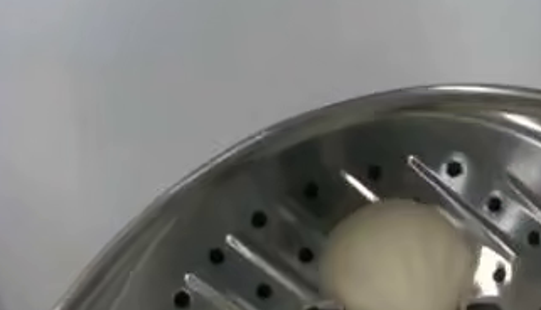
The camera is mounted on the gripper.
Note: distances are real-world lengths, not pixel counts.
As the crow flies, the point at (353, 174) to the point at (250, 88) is 16.9 centimetres.
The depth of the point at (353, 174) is 23.0 centimetres.
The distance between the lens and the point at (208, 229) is 22.9 centimetres.
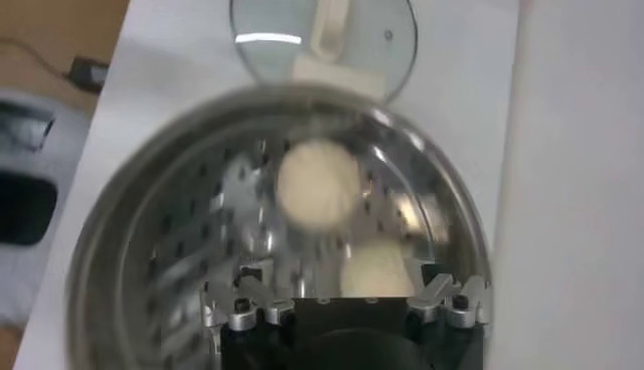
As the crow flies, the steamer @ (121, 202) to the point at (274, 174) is 12.3 centimetres.
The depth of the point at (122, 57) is 42.6 centimetres.
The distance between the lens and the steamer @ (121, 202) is 21.8 centimetres.
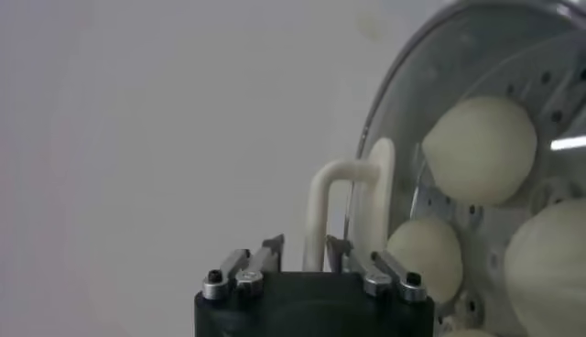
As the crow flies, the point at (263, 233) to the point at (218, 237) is 7.3 centimetres.
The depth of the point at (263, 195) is 51.0 centimetres.
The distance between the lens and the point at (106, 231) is 47.2 centimetres.
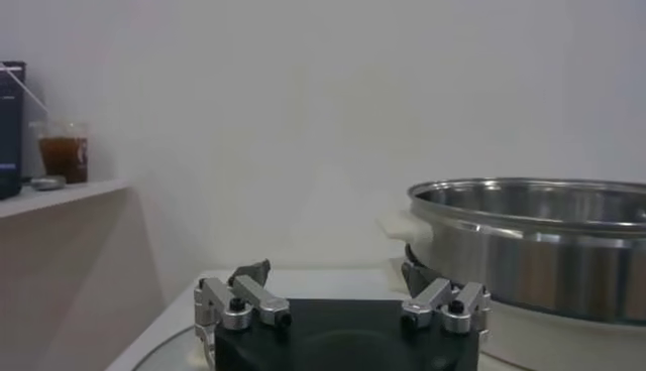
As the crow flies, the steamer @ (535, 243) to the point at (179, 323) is 51.4 centimetres.
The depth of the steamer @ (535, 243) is 25.7 centimetres.
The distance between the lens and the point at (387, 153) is 68.5 centimetres.
